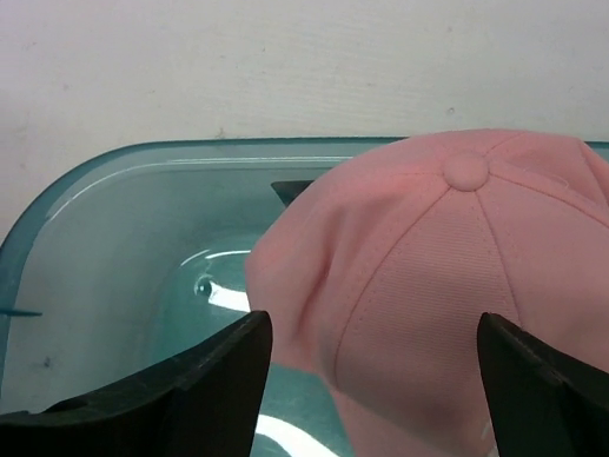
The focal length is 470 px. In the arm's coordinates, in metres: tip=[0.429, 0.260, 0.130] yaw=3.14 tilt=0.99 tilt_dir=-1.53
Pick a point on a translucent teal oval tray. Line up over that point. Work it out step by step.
Translucent teal oval tray: pixel (126, 252)
Going straight down, the gripper lands at: (381, 314)
Gap right in the picture ≈ -0.130 m
Gap up in the picture ≈ 0.031 m
Picture right, in the arm's axes = (cos(yaw), sin(yaw)) = (cos(3.14), sin(3.14)) = (-1.000, 0.002)
Picture up, in the arm's axes = (-sin(yaw), cos(yaw)) = (-0.002, -1.000)
Move = gap right * picture right + gap up * picture up = -0.130 * (-1.000, 0.002) + 0.031 * (-0.002, -1.000) = (0.130, -0.031) m
New position = tip + move = (0.429, 0.260) + (0.130, -0.031) = (0.559, 0.229) m
Length of the move = sqrt(0.130^2 + (-0.031)^2) = 0.134 m
Lined up already (within 0.02 m)? 0.134 >= 0.02, so no
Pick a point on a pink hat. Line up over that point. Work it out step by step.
Pink hat: pixel (567, 233)
Going straight down, the gripper lands at: (381, 314)
Gap right in the picture ≈ 0.066 m
Gap up in the picture ≈ 0.026 m
Picture right, in the arm's axes = (cos(yaw), sin(yaw)) = (cos(3.14), sin(3.14)) = (-1.000, 0.002)
Picture up, in the arm's axes = (-sin(yaw), cos(yaw)) = (-0.002, -1.000)
Move = gap right * picture right + gap up * picture up = 0.066 * (-1.000, 0.002) + 0.026 * (-0.002, -1.000) = (-0.066, -0.026) m
New position = tip + move = (0.429, 0.260) + (-0.066, -0.026) = (0.363, 0.234) m
Length of the move = sqrt((-0.066)^2 + (-0.026)^2) = 0.071 m
Lined up already (within 0.02 m)? 0.071 >= 0.02, so no
